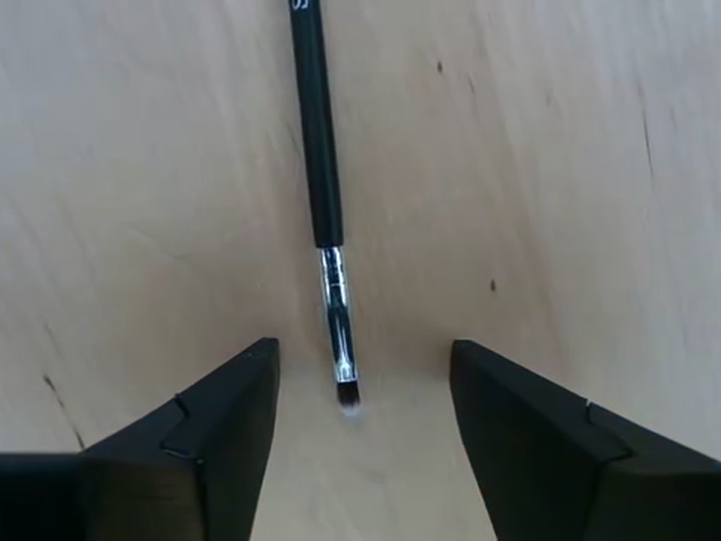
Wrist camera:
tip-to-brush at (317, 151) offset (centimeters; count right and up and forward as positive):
-1.0, 4.6, -0.2
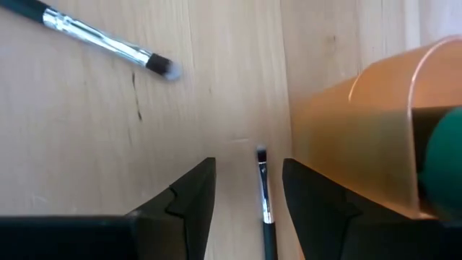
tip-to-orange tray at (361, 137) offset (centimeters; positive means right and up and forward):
3.2, 2.6, -2.6
